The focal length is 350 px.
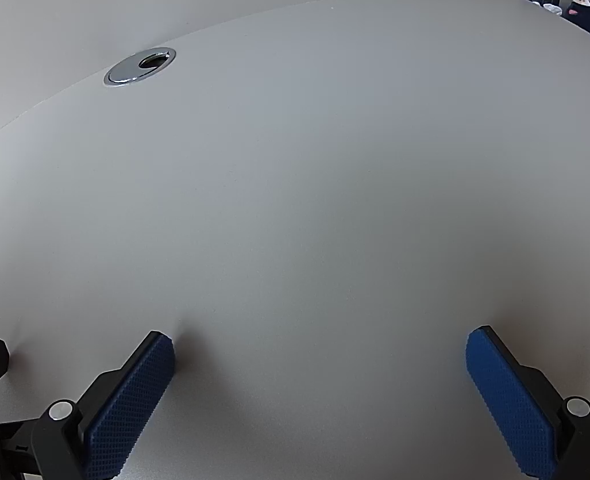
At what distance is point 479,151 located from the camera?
0.163 metres

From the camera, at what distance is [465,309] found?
0.378 feet

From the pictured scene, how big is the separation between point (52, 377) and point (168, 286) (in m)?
0.063

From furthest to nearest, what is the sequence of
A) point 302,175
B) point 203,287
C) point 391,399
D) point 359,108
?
point 359,108
point 302,175
point 203,287
point 391,399

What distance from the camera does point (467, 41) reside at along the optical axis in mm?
249

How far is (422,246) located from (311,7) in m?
0.292

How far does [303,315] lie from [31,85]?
1.016 feet

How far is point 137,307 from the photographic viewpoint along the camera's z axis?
124mm

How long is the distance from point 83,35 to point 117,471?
12.51 inches

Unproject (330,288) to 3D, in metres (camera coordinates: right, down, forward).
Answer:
(0.013, 0.017, 0.125)

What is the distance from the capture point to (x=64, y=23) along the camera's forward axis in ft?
0.688

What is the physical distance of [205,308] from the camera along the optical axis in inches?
4.83

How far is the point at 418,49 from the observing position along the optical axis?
0.766ft

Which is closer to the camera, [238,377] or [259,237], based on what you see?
[238,377]

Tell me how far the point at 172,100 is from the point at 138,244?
11.3 centimetres

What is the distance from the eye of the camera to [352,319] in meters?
0.117

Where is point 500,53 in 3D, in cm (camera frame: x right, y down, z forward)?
(17.6, -16.3, 23.8)

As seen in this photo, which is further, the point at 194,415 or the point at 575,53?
the point at 575,53

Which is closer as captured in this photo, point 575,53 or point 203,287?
point 203,287

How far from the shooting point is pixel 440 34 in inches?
10.02

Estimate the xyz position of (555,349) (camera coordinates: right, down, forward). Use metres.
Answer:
(0.096, 0.042, 0.101)

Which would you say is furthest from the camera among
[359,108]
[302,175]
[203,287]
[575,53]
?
[575,53]

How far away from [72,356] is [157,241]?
2.39 inches
